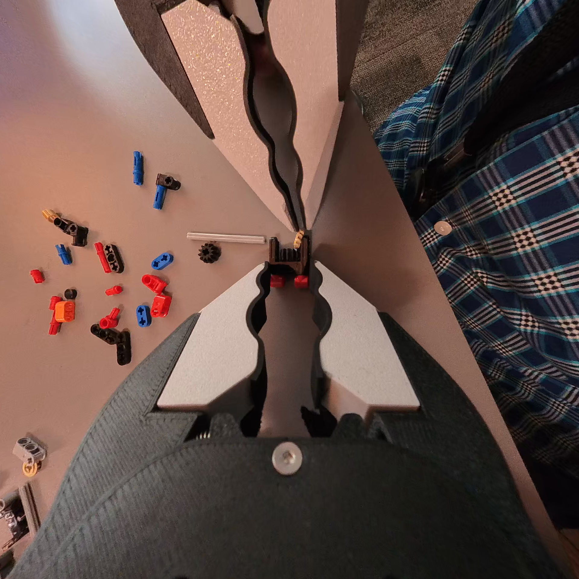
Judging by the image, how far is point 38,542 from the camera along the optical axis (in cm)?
4.2

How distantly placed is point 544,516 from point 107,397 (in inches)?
10.64

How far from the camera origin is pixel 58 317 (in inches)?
7.02

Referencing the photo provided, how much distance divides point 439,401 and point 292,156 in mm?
159

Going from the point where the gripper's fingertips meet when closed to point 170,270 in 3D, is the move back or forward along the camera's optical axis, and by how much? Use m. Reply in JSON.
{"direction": "forward", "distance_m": 0.022}

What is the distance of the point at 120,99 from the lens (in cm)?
19.0

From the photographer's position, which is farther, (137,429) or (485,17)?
(485,17)

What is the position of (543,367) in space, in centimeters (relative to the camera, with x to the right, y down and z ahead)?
(14.3, 4.4, 13.7)

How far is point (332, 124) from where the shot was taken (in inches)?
4.31

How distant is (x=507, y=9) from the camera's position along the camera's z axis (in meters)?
0.113

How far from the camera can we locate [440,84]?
161 mm

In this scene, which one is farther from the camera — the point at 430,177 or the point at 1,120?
the point at 1,120

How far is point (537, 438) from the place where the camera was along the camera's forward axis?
0.193 meters

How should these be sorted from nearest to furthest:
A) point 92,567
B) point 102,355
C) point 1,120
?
point 92,567 → point 102,355 → point 1,120

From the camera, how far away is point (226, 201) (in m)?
0.169

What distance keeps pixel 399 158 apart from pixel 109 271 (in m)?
0.287

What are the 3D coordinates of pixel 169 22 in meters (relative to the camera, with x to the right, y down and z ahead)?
(-0.044, -0.099, 0.090)

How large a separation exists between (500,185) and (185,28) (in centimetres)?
14.0

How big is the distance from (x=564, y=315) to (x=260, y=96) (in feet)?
0.686

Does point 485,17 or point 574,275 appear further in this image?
point 485,17

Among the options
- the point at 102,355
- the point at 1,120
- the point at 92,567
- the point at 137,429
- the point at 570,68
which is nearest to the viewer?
the point at 92,567

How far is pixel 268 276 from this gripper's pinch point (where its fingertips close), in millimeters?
25

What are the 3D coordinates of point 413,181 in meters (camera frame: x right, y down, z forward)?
(0.086, -0.075, 0.168)

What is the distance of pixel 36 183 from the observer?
199 mm

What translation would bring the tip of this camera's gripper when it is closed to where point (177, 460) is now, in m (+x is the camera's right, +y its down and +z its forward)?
(-0.023, 0.050, -0.103)

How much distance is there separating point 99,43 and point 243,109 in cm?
20.1

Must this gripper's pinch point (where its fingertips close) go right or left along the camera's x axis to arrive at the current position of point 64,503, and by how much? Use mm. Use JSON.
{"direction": "left", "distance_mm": 43}
